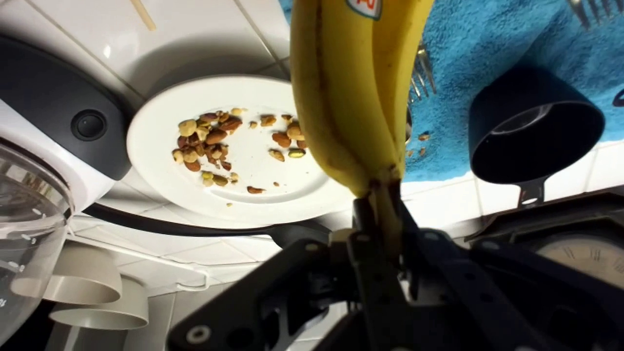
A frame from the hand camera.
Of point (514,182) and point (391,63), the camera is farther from point (514,182).
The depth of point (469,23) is 22.3 centimeters.
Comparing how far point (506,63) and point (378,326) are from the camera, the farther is point (506,63).
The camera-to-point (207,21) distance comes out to 22.7 centimeters.
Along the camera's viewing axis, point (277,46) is 24.3 centimeters out.
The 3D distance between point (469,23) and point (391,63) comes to 11.2 centimeters.
